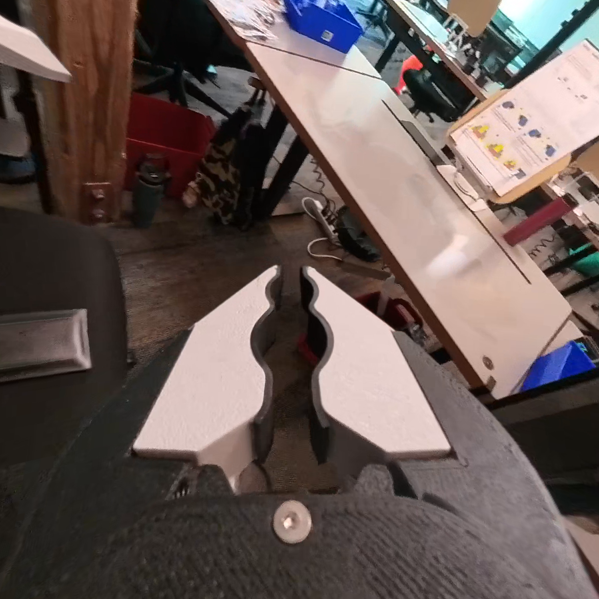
Need depth of the point at x=209, y=354 from the camera. (in millimeters) Tell me briefly. Roughly 85mm from the viewpoint.
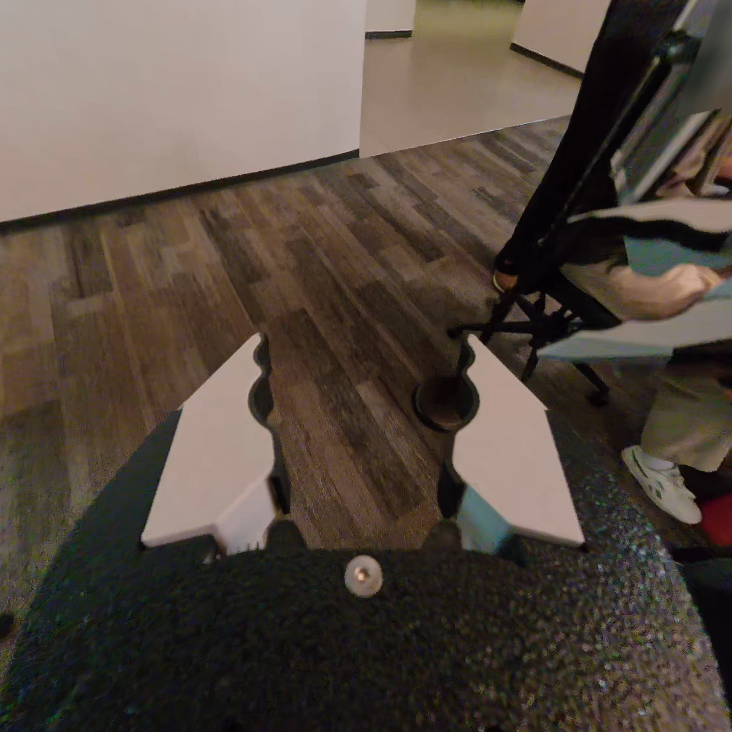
Need depth of the point at x=172, y=270 from the camera. (in millimeters) Tell me briefly. Roughly 1577mm from the viewpoint.
